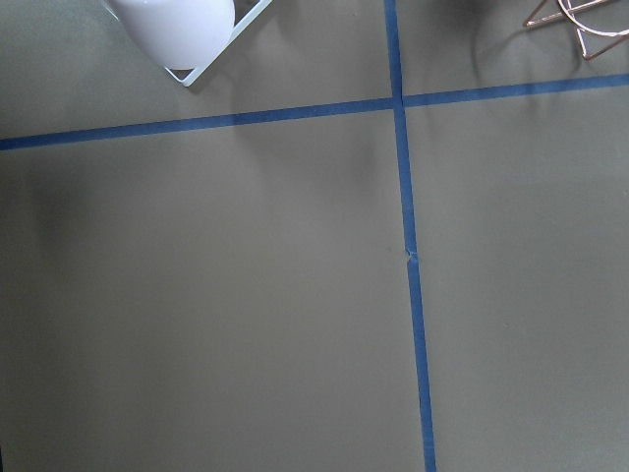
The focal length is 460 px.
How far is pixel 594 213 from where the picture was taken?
1.299 feet

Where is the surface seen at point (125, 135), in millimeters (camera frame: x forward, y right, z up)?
(405, -168, 92)

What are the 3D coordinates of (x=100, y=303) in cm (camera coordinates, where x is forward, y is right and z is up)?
(41.1, -19.3, -5.8)

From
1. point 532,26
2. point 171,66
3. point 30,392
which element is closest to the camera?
point 171,66

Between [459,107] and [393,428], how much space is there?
288mm

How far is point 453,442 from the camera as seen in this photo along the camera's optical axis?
1.338ft

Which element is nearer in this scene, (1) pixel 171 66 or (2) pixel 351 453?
(1) pixel 171 66

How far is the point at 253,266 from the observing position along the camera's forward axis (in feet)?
1.333

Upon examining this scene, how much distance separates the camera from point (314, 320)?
407mm

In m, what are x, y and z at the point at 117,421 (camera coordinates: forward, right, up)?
(0.415, -0.180, -0.166)

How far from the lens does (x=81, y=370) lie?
1.359 ft

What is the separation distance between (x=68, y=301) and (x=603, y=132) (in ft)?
1.624

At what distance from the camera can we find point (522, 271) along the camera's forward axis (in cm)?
40.0

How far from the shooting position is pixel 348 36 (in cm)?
39.6

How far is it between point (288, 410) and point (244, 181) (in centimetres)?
20.9

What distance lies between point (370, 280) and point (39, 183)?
0.307 metres

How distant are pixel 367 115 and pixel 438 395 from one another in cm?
25.5

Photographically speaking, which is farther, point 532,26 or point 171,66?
point 532,26

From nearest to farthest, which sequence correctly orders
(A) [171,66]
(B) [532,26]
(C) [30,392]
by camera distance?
1. (A) [171,66]
2. (B) [532,26]
3. (C) [30,392]

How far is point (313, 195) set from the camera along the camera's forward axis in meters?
0.402

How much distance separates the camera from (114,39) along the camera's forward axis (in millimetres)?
401

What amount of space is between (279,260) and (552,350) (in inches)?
9.98
